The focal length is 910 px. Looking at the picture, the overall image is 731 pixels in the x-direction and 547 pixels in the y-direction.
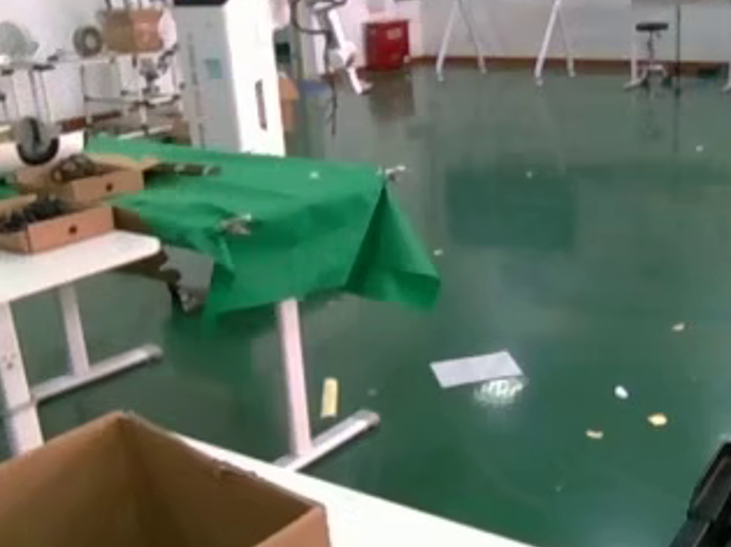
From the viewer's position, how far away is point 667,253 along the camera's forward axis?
3.525m

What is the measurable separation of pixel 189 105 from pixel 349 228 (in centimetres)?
158.7

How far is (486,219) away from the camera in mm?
4158

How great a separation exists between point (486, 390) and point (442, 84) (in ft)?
17.845

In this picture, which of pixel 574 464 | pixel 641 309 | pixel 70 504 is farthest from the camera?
pixel 641 309

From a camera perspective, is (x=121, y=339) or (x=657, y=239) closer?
(x=121, y=339)

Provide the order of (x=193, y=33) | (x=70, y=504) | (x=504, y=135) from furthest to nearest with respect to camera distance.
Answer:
(x=504, y=135) → (x=193, y=33) → (x=70, y=504)

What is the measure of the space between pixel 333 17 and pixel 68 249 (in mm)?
1906

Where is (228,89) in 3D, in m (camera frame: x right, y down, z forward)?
(-0.471, -0.652, 3.329)

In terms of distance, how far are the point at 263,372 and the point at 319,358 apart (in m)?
0.174

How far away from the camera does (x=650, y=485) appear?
6.723ft

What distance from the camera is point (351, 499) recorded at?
2.881ft

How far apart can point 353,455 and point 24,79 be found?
16.006 ft

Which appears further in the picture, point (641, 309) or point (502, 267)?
point (502, 267)

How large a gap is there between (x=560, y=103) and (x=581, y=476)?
4900 mm

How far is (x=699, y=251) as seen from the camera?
3.489 meters

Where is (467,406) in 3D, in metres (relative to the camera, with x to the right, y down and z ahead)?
(0.284, 0.368, 2.504)

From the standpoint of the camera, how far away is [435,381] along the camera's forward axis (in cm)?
266.8

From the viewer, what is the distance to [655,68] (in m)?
7.009

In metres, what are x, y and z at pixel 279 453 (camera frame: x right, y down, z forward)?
(-0.213, 0.462, 2.404)

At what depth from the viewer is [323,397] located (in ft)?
8.657

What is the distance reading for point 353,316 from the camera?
3.211 metres
